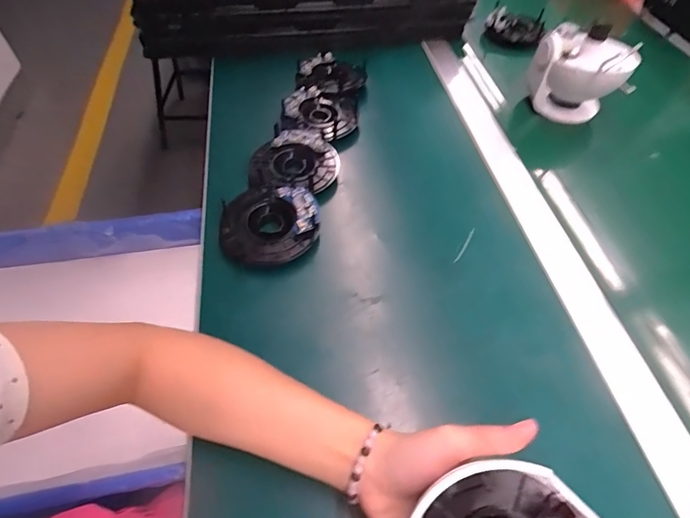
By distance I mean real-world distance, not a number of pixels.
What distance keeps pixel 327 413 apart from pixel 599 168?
91.0 centimetres

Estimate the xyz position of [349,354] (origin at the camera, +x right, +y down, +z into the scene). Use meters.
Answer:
(0.004, 0.090, 0.384)

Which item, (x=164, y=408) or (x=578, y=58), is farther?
(x=578, y=58)

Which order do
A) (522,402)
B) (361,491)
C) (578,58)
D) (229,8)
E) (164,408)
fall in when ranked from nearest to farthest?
(361,491) < (164,408) < (522,402) < (578,58) < (229,8)

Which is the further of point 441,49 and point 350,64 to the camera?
point 441,49

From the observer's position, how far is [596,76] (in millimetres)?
506

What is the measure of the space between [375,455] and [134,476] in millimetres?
348

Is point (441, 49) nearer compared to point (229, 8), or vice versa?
point (229, 8)

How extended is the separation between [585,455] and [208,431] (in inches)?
12.32

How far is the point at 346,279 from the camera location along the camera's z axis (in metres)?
0.403

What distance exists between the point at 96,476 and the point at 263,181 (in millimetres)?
380

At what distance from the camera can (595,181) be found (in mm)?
931

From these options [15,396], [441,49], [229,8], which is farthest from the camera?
[441,49]

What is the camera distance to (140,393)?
28.5 cm

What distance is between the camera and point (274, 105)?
2.451ft

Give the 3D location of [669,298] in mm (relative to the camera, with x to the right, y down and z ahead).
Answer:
(787, 95, 990)

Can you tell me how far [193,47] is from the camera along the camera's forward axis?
633 mm

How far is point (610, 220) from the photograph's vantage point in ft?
3.233

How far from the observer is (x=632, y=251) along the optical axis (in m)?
0.999

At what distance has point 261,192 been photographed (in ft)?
1.470

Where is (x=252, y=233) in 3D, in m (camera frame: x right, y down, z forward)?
(-0.097, -0.027, 0.426)

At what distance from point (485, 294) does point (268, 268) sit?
0.219 meters

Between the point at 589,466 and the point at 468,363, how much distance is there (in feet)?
0.412
